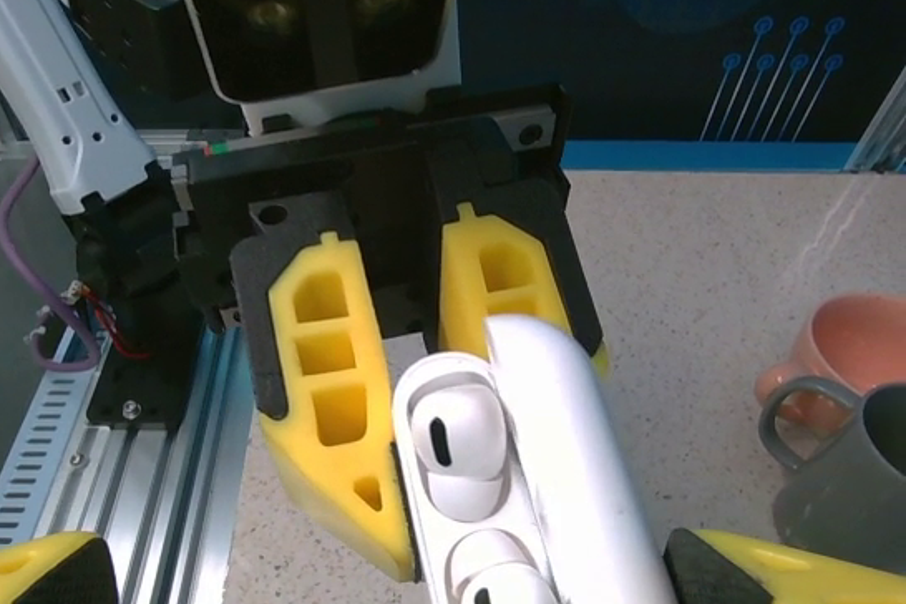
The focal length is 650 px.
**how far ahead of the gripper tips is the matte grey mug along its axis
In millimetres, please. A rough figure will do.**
219mm

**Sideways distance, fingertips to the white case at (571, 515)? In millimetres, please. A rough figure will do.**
25mm to the right

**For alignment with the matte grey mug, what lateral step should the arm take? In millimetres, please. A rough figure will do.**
265mm to the right

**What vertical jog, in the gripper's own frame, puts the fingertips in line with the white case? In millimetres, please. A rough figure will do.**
9mm up

